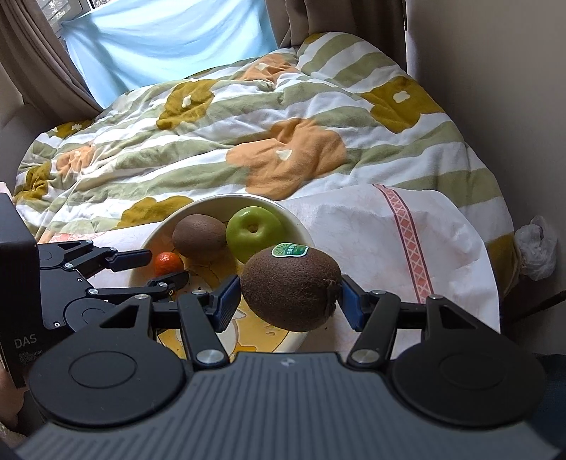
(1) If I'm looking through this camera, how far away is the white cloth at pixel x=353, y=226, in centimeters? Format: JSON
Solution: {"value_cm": 26.5}
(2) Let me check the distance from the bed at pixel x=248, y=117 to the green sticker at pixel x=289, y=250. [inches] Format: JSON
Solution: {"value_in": 25.2}
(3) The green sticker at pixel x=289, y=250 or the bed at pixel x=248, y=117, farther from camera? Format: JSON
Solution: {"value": "bed"}
